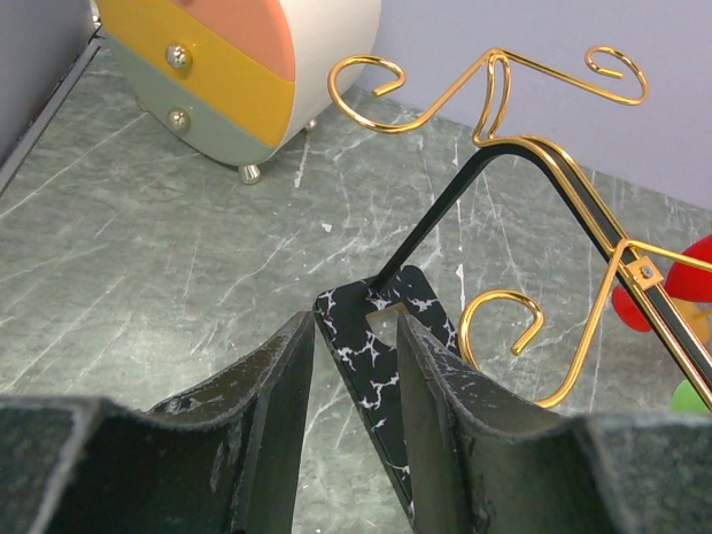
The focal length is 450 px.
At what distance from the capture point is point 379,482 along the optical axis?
0.415 metres

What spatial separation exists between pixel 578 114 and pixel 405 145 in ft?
0.925

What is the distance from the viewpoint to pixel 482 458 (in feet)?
0.197

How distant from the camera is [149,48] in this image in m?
0.435

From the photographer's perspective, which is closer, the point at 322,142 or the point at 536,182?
the point at 322,142

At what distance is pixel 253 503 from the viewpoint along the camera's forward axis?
7.8 centimetres

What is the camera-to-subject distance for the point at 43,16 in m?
0.495

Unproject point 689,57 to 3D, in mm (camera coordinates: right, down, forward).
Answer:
(446, -279, 591)

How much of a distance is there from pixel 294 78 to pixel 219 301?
0.224 meters

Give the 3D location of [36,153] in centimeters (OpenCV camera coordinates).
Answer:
(-33.5, -11.9, 46.8)

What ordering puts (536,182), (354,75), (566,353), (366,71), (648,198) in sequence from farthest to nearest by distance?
(648,198) → (536,182) → (366,71) → (566,353) → (354,75)

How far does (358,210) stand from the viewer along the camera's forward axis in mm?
567

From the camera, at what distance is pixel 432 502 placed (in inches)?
3.63

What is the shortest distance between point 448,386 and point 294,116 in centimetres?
37.9

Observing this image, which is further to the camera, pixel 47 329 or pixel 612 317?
pixel 612 317

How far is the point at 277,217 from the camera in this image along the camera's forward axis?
524mm

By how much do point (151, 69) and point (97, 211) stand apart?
15.5 cm

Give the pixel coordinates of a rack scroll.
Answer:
[366, 86]
